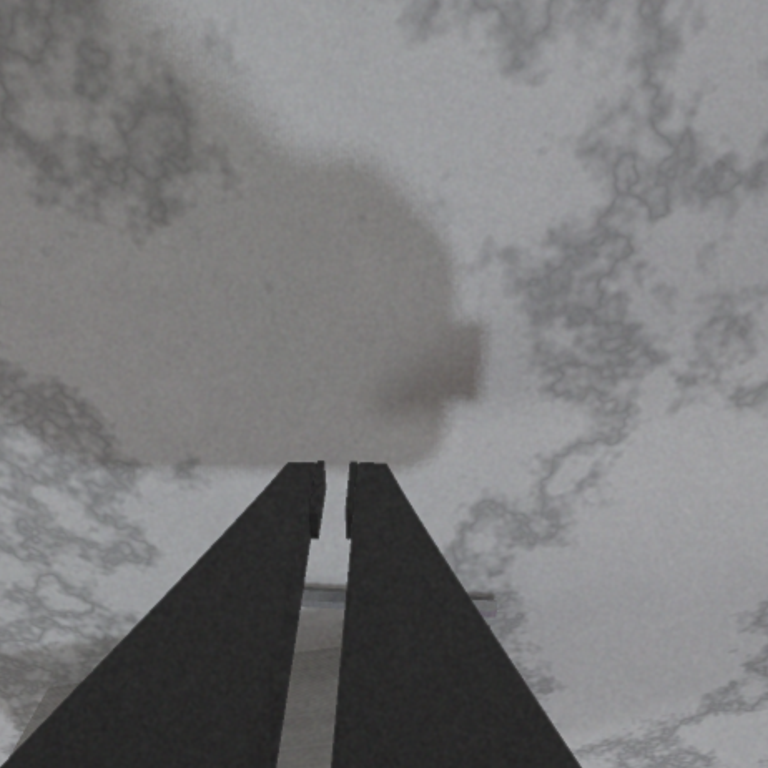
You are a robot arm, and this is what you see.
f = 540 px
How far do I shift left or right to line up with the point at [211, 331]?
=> left 1.0 inches
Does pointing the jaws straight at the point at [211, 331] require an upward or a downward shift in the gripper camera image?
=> up
